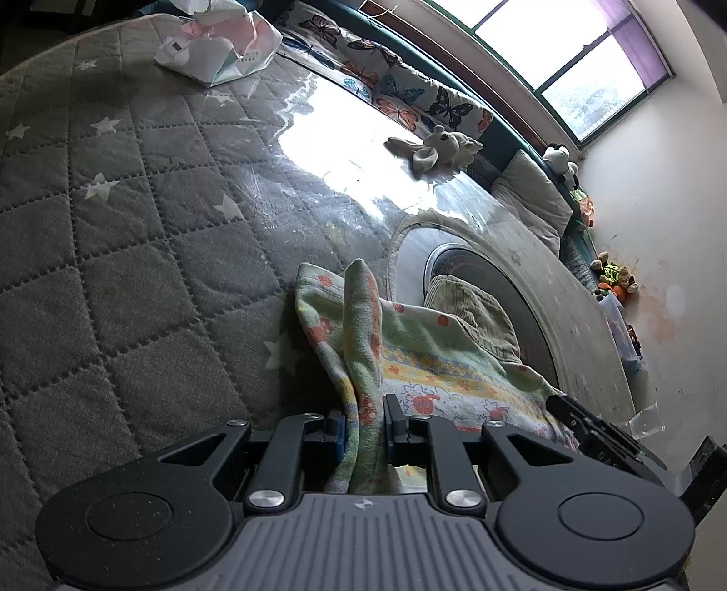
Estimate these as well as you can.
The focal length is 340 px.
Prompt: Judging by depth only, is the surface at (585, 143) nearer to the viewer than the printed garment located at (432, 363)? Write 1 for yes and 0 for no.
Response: 0

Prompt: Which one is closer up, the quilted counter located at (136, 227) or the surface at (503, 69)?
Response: the quilted counter located at (136, 227)

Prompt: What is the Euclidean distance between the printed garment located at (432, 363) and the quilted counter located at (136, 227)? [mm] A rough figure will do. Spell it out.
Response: one hundred ninety-five millimetres

